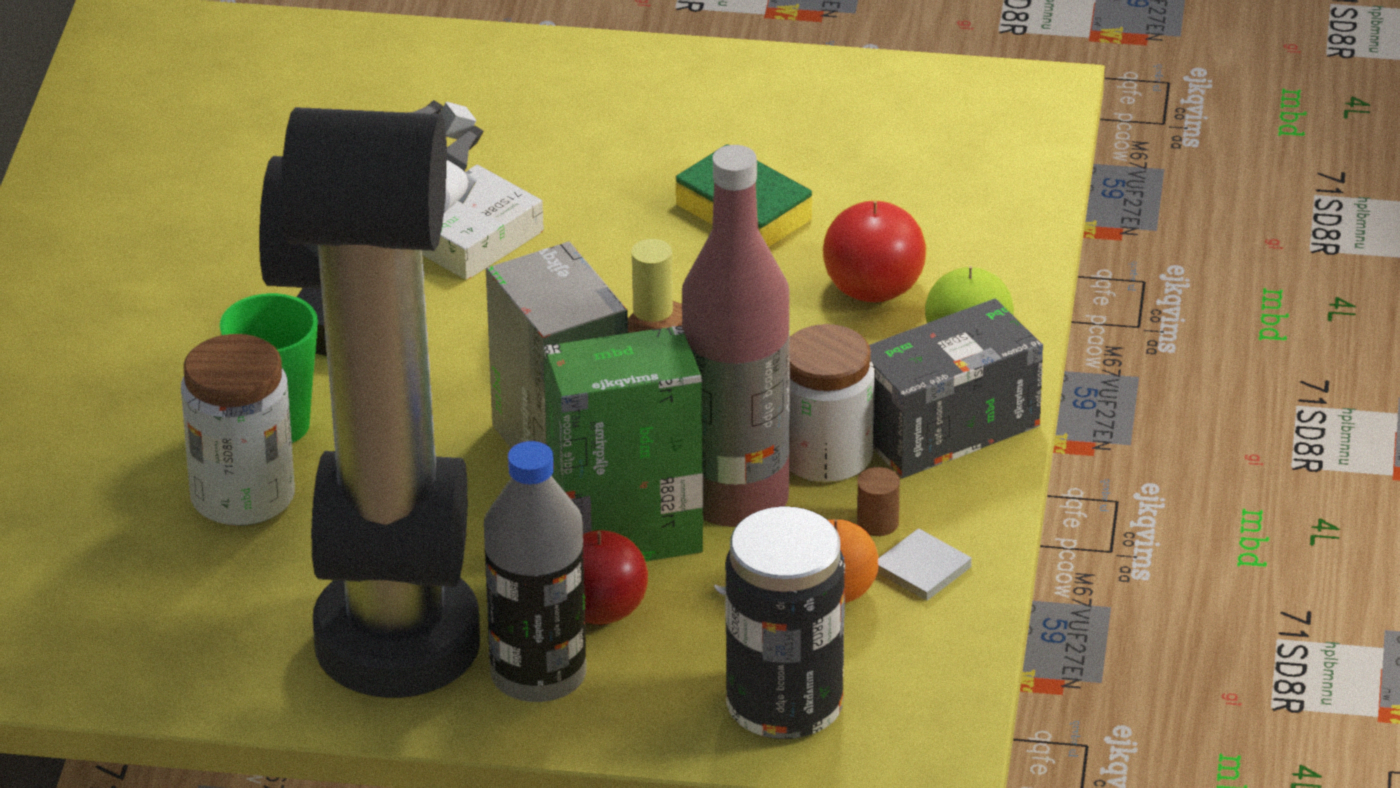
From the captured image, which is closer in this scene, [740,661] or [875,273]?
[740,661]

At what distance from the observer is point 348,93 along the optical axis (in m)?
4.316

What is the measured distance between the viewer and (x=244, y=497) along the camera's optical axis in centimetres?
387.1

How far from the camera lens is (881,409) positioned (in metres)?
3.921

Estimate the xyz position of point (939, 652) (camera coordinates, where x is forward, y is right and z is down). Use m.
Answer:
(3.779, 0.168, 0.181)

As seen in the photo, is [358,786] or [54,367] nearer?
[54,367]

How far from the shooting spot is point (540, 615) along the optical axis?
3693 millimetres

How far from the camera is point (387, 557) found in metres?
3.680

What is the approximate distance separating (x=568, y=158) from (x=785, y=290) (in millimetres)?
492

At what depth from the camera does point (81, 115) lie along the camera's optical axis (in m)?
4.295

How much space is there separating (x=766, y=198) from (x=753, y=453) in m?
0.360

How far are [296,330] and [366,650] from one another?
1.066 feet

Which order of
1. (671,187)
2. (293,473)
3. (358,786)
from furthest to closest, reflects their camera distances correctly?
(358,786), (671,187), (293,473)

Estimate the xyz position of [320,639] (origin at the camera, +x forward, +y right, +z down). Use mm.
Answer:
(3749, -264, 170)

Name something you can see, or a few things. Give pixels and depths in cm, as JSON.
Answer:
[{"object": "box", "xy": [629, 437], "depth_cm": 378.4}, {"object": "bottle", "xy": [535, 582], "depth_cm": 367.4}]

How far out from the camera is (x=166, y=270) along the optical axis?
4.134 metres

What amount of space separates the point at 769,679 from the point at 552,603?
0.158 m

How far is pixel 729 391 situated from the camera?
150.04 inches
